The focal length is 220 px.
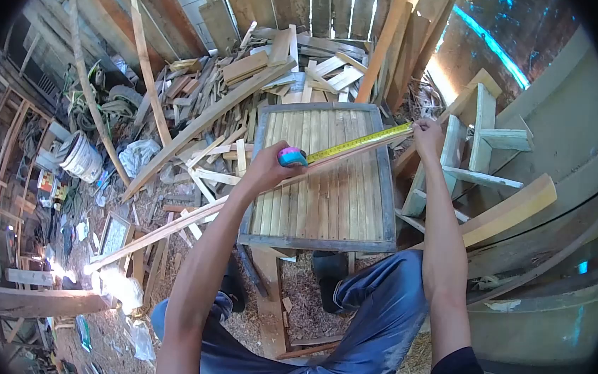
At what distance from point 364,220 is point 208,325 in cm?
41.1

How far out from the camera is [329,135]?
1.801 ft

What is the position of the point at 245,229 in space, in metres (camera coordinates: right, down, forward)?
(-0.119, 0.093, 0.467)

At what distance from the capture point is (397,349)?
0.960ft

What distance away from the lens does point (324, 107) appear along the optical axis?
58.2cm

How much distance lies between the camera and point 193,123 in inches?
36.15

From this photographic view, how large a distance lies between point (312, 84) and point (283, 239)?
2.351 ft

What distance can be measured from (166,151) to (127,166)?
1.544 ft

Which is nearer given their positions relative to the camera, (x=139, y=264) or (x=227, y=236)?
(x=227, y=236)

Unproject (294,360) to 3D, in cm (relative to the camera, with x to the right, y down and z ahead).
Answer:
(-1.1, 49.7, 47.6)

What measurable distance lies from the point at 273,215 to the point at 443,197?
0.352 meters

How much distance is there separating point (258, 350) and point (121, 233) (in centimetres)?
73.2

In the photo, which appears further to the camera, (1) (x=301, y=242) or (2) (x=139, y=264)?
(2) (x=139, y=264)

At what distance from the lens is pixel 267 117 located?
594mm

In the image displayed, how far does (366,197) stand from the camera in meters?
0.469

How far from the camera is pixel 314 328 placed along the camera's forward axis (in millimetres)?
661

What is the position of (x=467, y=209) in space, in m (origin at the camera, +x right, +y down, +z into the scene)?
(0.549, 0.065, 0.549)

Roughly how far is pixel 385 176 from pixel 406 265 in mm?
216

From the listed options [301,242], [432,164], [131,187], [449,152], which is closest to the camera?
[432,164]

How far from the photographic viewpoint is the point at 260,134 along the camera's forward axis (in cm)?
56.6

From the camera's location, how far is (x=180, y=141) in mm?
919

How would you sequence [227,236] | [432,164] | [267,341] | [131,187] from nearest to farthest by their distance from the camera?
[227,236]
[432,164]
[267,341]
[131,187]

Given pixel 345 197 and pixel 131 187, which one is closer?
pixel 345 197
